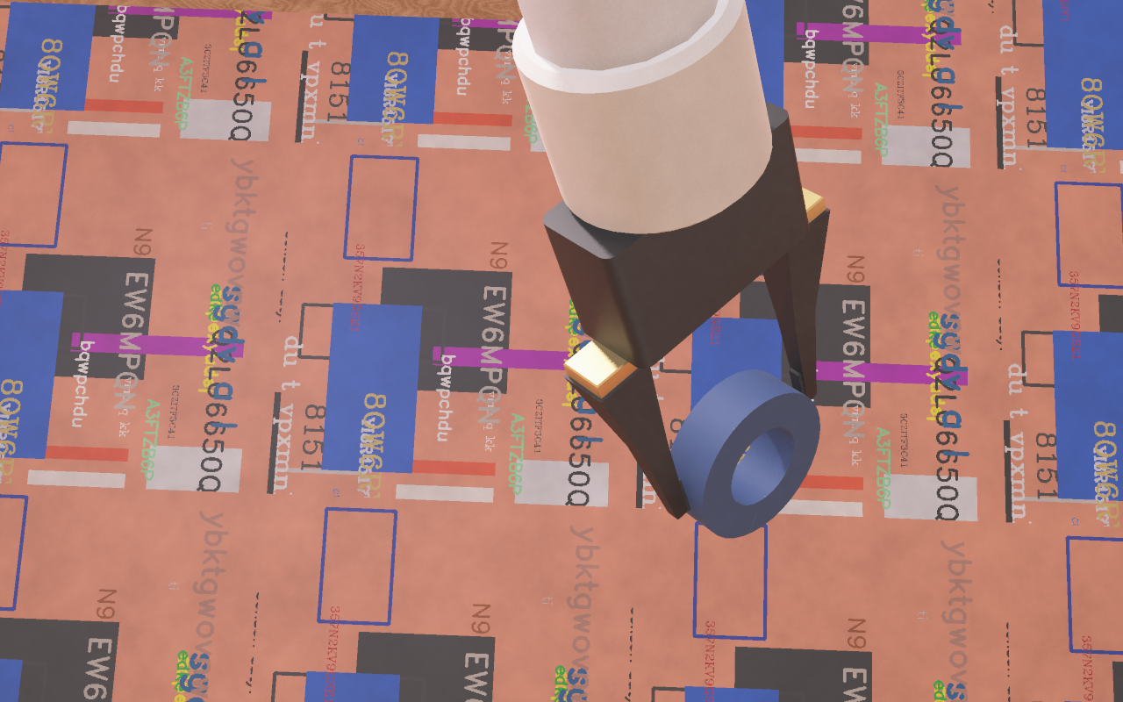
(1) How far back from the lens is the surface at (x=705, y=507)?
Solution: around 483 mm
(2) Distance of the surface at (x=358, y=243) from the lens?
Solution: around 1412 mm
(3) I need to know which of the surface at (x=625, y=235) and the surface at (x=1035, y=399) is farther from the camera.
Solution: the surface at (x=1035, y=399)
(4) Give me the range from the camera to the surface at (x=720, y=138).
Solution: around 367 mm
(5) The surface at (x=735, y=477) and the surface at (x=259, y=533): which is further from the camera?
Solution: the surface at (x=259, y=533)
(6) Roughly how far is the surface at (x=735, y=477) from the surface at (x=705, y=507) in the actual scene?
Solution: around 36 mm
